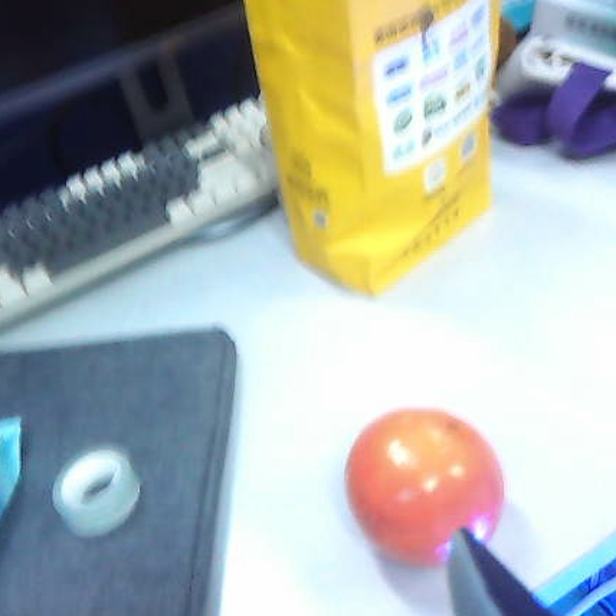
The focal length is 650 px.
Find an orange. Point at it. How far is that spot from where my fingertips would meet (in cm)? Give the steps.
Where the fingertips would meet: at (197, 537), depth ≈ 9.5 cm
Orange: at (422, 482), depth ≈ 29.9 cm
Ahead = object depth - fingertip depth = 29.9 - 9.5 = 20.4 cm
Right of the fingertips ≈ 8.3 cm
Down from the fingertips ≈ 5.7 cm
Total distance = √(ahead² + right² + down²) = √(20.4² + 8.3² + 5.7²) = 22.7 cm
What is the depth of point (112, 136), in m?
0.685
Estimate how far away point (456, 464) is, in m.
0.302
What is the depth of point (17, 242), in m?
0.610
